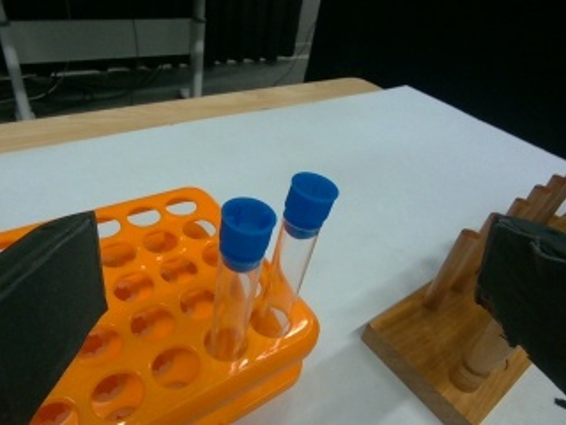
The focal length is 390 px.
> At what distance from the camera does the orange rack appear? Roughly is fine.
Close to 14 cm.
> Does the width of the blue cap at (248, 216) exceed 3 cm? (Y/N)
N
> How long is the blue cap at (248, 216) from one end to the other? Roughly is fine.
My estimate is 2 cm.
